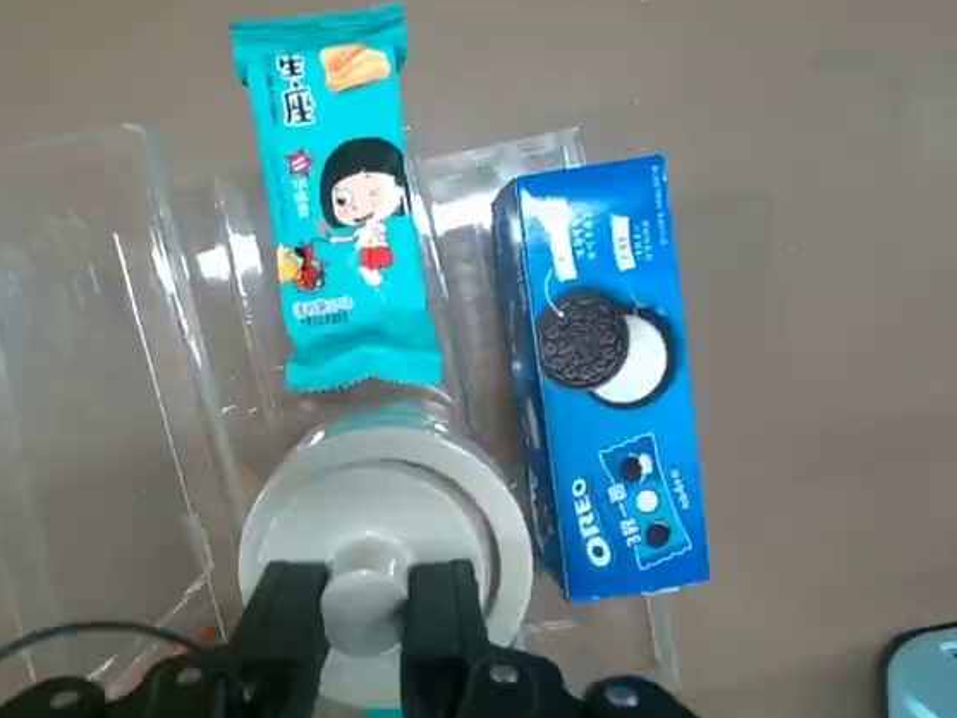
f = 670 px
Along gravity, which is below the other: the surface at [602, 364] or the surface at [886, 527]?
The surface at [886, 527].
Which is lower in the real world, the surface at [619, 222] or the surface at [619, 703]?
The surface at [619, 222].
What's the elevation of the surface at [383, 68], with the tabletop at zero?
Approximately 126 millimeters.
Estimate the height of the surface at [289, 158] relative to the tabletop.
Approximately 126 millimeters.
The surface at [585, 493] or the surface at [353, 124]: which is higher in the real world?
The surface at [353, 124].
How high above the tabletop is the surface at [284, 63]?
Approximately 125 millimeters.
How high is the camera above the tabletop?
Approximately 346 millimeters.
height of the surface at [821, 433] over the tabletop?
Approximately 0 millimeters.
